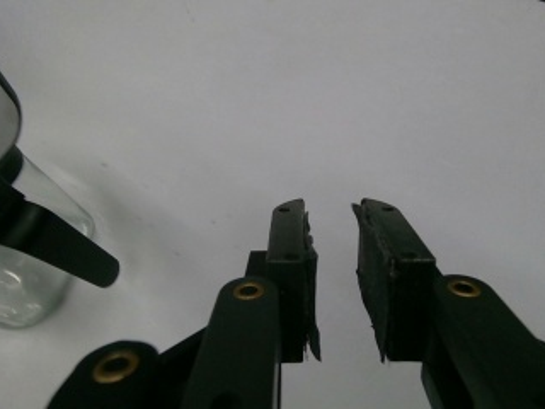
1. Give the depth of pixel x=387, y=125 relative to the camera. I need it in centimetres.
Around 25 cm
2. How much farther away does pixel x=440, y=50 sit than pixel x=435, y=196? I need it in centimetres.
Around 6 cm
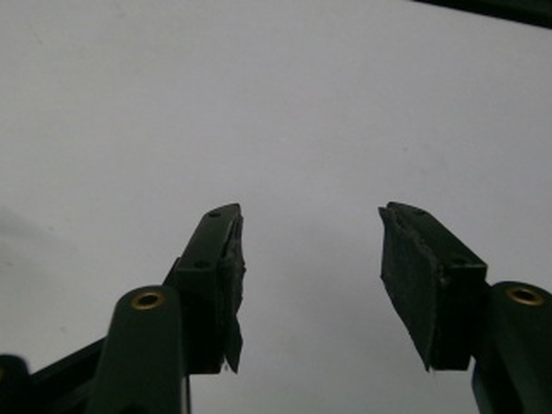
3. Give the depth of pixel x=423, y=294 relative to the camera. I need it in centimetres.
Around 8 cm
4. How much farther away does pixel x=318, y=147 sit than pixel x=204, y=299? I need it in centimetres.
Around 17 cm
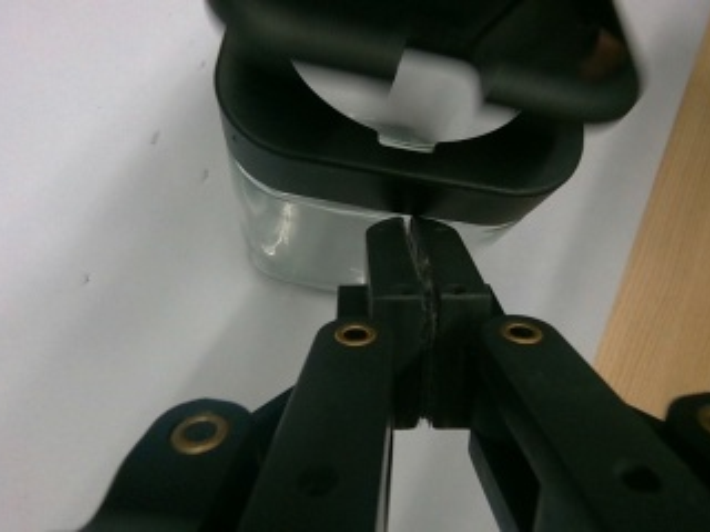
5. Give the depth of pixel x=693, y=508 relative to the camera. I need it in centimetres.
Around 4 cm
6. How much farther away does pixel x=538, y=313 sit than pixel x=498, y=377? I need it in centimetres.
Around 11 cm
